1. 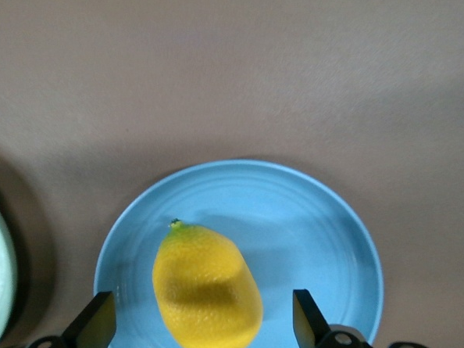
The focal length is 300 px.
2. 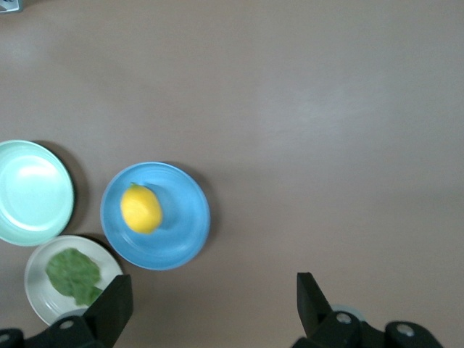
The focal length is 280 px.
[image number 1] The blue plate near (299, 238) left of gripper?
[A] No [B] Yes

[A] No

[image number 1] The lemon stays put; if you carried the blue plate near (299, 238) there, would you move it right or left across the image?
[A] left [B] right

[A] left

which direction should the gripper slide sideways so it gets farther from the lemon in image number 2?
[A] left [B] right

[B] right

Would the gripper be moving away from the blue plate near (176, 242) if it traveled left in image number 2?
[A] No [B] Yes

[A] No

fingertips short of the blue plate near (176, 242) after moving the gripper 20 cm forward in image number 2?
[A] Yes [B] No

[A] Yes

